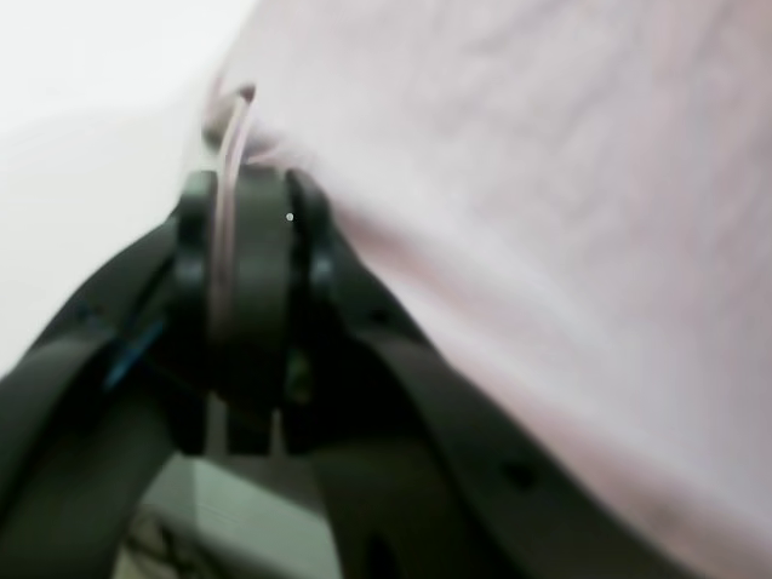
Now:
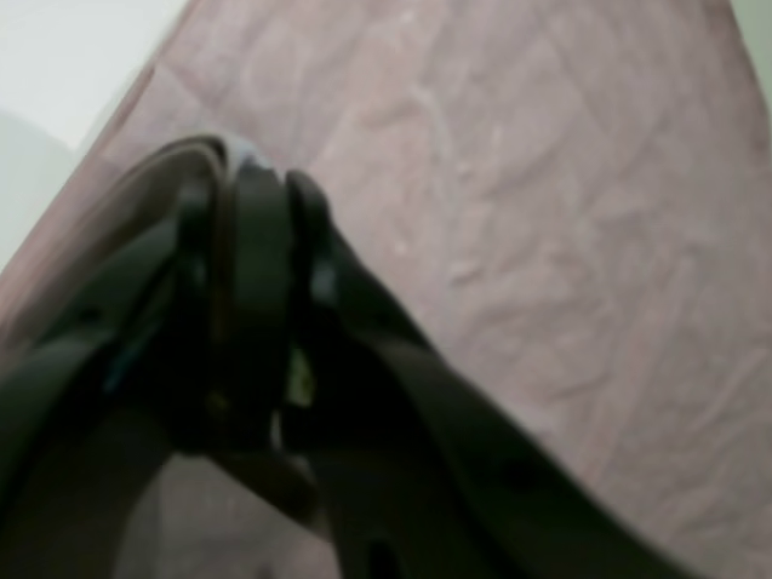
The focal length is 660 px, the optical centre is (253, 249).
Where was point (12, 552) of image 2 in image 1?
on the gripper
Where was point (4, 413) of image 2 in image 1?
on the gripper
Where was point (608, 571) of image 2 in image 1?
on the gripper
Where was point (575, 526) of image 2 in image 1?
on the gripper
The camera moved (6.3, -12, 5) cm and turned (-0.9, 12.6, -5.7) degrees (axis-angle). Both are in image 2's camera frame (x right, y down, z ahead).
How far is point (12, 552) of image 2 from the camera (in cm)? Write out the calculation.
Match in image 1: it moves with the camera, so can't triangulate
Estimated depth: about 5.7 cm
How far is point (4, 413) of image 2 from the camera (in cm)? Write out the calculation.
Match in image 1: it moves with the camera, so can't triangulate
Estimated depth: about 6.9 cm
